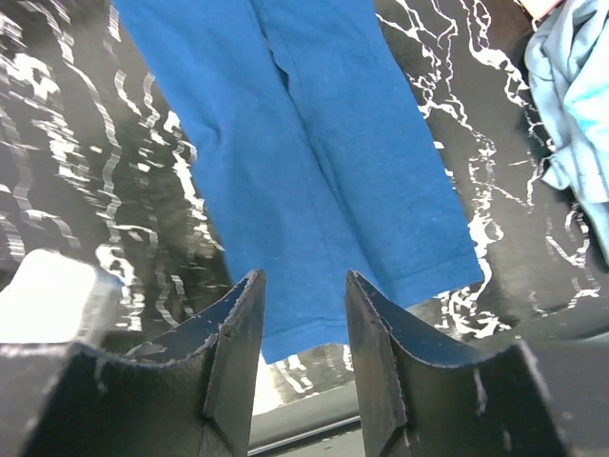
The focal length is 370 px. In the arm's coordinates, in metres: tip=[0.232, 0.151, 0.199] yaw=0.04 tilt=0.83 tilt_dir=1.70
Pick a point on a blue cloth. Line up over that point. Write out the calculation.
Blue cloth: at (318, 168)
Going straight down, the gripper lands at: (324, 247)
Error right in the picture ≈ -0.005 m
Error up in the picture ≈ 0.067 m
Picture right, in the arm's axes = (cos(yaw), sin(yaw)) = (cos(0.04), sin(0.04)) = (0.999, 0.040)
Picture up, in the arm's axes = (-sin(yaw), cos(yaw)) = (-0.040, 0.999)
Move = error right * picture right + error up * picture up = -0.005 * (0.999, 0.040) + 0.067 * (-0.040, 0.999) = (-0.008, 0.067) m
New position = tip + move = (0.232, 0.151) + (-0.008, 0.067) = (0.224, 0.218) m
Distance to move = sqrt((-0.008)^2 + 0.067^2) = 0.067 m
Already lined up (within 0.02 m)? 0.067 >= 0.02, so no
